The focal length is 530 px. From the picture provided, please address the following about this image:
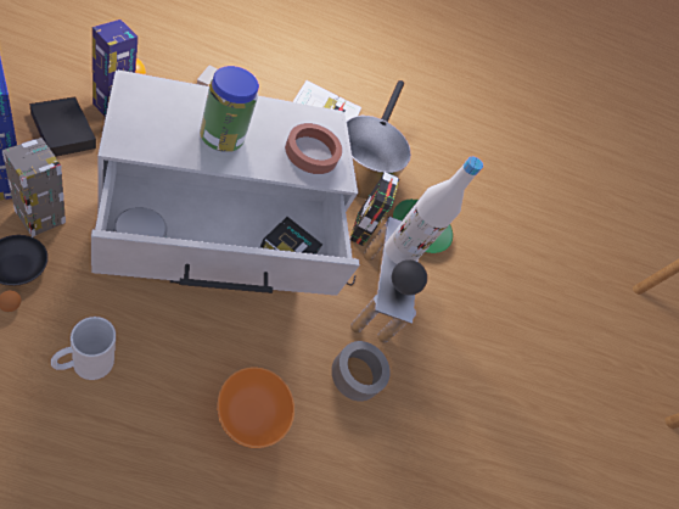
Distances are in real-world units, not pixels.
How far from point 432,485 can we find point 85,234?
2.854 feet

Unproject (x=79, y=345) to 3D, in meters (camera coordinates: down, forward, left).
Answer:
(0.167, 0.951, 0.478)

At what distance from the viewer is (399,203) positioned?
1.444 m

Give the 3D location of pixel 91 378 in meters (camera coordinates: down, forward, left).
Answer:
(0.225, 0.946, 0.451)

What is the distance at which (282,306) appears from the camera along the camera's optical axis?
118.0cm

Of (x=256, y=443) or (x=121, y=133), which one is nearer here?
(x=121, y=133)

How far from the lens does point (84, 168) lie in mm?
1177

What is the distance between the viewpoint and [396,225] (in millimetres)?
1243

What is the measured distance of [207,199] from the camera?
3.139ft

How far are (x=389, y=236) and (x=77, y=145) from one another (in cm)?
75.1

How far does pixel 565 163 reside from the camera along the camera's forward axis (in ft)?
6.078

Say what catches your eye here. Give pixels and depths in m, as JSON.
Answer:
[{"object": "bowl", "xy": [256, 407], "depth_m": 1.038}, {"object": "ball", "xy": [409, 277], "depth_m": 1.091}, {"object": "box", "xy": [375, 208], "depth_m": 1.238}]

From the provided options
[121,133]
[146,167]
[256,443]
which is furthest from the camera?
[256,443]

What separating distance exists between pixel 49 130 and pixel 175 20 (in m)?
0.623

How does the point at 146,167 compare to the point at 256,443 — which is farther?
the point at 256,443

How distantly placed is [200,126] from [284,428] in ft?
1.866

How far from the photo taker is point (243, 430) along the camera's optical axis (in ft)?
3.302

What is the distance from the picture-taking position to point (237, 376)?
1.018 meters
